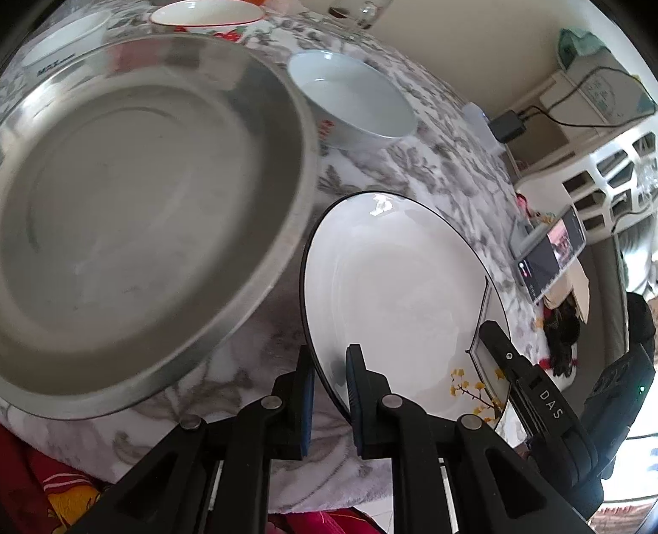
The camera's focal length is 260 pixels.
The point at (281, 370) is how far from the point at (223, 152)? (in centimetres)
As the crow flies, the point at (223, 152) to the point at (281, 370) is 12.9 centimetres.
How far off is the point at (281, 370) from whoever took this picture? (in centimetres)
The depth of the point at (281, 370) is 13.8 centimetres.
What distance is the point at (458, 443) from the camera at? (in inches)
The point at (458, 443) sits 2.2 inches from the camera.
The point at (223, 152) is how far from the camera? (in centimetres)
The camera is separated from the point at (223, 152) by 13.1 centimetres.
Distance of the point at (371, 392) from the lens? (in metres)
The range from the camera to the point at (371, 392) is 0.083 metres.
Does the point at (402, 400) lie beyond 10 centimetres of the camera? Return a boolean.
False
